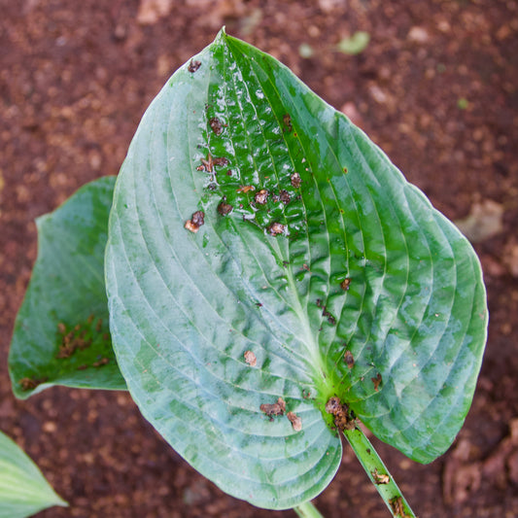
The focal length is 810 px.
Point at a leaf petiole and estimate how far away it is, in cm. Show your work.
Location: (378, 473)
Edge pixels: (350, 430), (406, 517)
Size in pixels = √((406 - 350)² + (517 - 430)²) = 103 px
True size ≈ 4.9 cm
Depth = focal length × true size / size in pixels = 810 × 4.9 / 103 = 38.5 cm
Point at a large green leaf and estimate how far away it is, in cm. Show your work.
Location: (281, 284)
Edge pixels: (180, 70), (417, 459)
Size in pixels = √((417 - 180)² + (459 - 70)²) = 456 px
True size ≈ 20.9 cm
Depth = focal length × true size / size in pixels = 810 × 20.9 / 456 = 37.1 cm
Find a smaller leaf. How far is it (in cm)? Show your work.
Location: (67, 301)
Edge pixels: (55, 383), (86, 185)
Size in pixels = √((86 - 55)² + (383 - 185)²) = 200 px
True size ≈ 11.2 cm
Depth = focal length × true size / size in pixels = 810 × 11.2 / 200 = 45.4 cm
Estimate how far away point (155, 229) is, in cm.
36.7
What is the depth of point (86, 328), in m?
0.445
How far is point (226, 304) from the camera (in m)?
0.380
